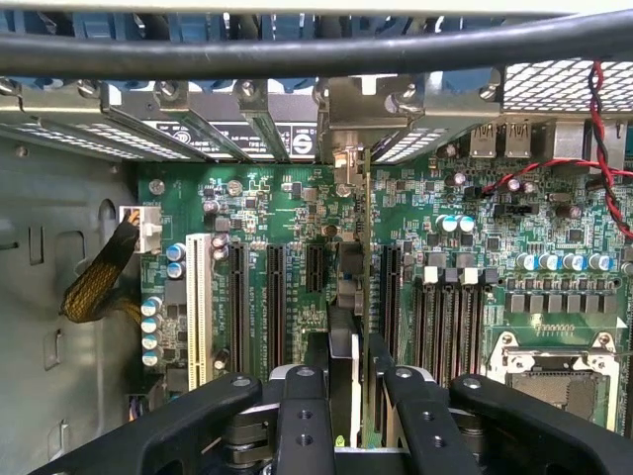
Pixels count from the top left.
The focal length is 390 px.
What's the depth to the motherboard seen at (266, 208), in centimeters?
21.1 cm.
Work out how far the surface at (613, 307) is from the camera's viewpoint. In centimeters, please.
About 21.0 cm.
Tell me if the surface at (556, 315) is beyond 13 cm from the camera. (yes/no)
yes
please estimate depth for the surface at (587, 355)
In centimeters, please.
21.4 cm or so.
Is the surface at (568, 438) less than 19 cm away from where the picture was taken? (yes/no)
yes
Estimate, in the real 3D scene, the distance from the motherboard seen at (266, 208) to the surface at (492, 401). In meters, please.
0.147 m or so.
